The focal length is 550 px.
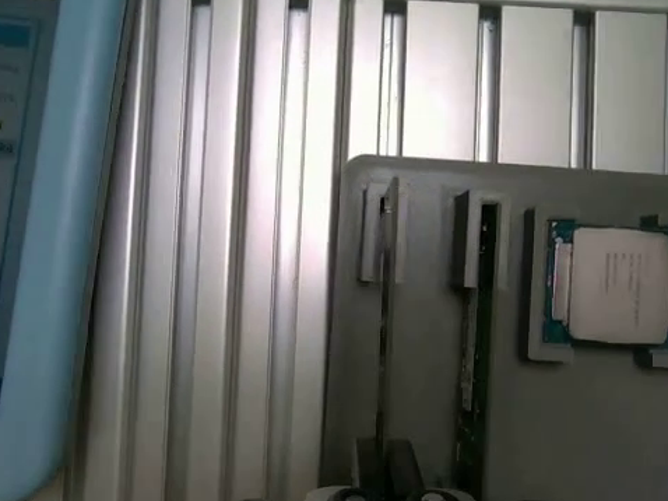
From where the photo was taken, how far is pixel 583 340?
0.21 meters

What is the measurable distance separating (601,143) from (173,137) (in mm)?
176

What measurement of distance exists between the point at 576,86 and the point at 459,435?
0.15m

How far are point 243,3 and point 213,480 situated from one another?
19.5 centimetres

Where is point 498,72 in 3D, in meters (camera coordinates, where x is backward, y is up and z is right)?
(-0.227, 0.074, 0.068)

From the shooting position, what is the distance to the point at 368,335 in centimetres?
21.5

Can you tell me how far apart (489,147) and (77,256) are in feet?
0.54

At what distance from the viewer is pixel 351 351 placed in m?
0.22

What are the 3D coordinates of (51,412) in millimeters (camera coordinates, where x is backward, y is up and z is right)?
(-184, -54, -95)

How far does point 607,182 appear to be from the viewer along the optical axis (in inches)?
8.56

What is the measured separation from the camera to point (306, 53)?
0.23 metres

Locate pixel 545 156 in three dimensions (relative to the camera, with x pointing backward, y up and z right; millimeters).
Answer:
(-224, 39, 87)

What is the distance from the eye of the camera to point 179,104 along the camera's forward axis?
0.23 metres

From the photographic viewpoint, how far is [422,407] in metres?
0.21

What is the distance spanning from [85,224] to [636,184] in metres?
0.21

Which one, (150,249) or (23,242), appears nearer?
(23,242)

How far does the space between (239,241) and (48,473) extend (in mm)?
106

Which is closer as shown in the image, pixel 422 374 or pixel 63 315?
pixel 63 315

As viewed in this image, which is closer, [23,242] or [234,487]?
[23,242]

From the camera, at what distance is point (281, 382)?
0.22 metres

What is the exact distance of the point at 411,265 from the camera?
0.21 meters
